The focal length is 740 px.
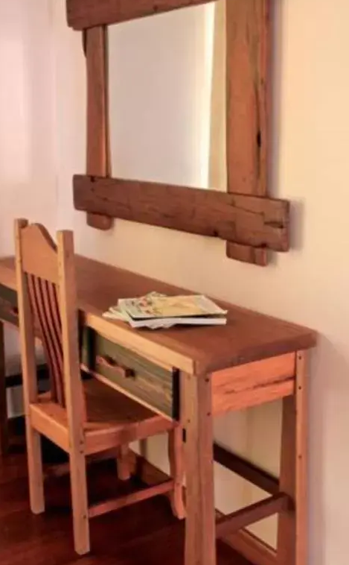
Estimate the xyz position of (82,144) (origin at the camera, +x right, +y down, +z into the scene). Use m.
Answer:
(-0.35, -0.51, 2.77)

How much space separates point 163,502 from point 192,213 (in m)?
0.98

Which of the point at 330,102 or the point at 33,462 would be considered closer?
the point at 330,102

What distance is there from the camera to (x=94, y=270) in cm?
261

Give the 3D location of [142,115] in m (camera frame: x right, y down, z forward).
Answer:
(-0.11, -0.55, 2.43)

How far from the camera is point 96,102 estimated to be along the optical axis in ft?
8.53

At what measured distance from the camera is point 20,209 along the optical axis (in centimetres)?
280

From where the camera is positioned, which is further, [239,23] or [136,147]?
[136,147]

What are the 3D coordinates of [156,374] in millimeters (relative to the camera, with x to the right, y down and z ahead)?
(-44, 225, 1826)

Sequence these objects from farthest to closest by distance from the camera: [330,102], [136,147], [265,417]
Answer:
[136,147] > [265,417] > [330,102]

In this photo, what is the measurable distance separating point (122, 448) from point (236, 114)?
1244 mm

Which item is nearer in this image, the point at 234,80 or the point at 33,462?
the point at 234,80

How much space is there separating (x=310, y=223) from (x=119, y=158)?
0.94m

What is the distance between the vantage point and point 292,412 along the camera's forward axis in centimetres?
188

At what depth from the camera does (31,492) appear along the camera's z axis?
2401 mm

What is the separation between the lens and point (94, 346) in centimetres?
208

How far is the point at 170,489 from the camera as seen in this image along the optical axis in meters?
2.35

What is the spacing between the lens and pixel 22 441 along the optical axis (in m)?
2.89

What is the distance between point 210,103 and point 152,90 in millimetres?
327

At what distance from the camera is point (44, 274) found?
210 cm

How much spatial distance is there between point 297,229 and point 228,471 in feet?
2.64

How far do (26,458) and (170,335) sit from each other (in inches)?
47.8

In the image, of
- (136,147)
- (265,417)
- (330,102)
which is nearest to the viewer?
(330,102)
